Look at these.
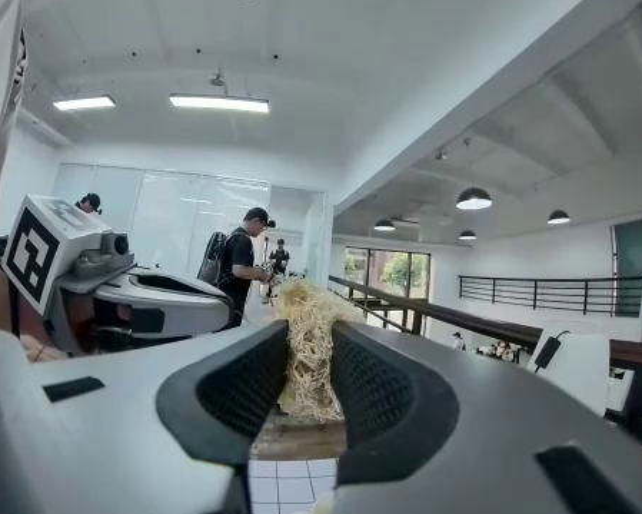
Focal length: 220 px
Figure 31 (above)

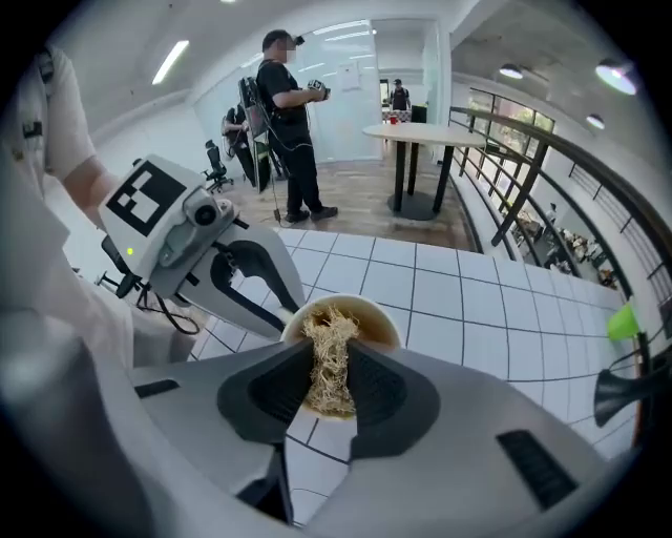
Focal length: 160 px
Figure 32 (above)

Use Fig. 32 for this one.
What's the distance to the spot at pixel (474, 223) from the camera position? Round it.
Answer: 1.1 m
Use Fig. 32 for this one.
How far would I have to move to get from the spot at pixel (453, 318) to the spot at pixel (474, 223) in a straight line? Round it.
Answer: 1.5 m
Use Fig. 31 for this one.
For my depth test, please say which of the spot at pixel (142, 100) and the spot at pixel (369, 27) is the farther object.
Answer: The spot at pixel (142, 100)
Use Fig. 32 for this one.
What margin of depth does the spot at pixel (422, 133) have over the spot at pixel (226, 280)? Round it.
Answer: 0.7 m
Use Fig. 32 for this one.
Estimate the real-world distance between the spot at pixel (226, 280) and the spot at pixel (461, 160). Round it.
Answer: 3.0 m
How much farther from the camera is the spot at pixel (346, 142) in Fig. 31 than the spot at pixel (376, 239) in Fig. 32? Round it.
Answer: 2.8 m
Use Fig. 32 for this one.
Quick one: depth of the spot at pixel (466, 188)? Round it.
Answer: 1.4 m
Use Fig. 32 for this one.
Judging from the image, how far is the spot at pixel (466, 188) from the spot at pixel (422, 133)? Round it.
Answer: 1.2 m
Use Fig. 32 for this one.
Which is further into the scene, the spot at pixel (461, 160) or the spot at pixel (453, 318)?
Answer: The spot at pixel (461, 160)
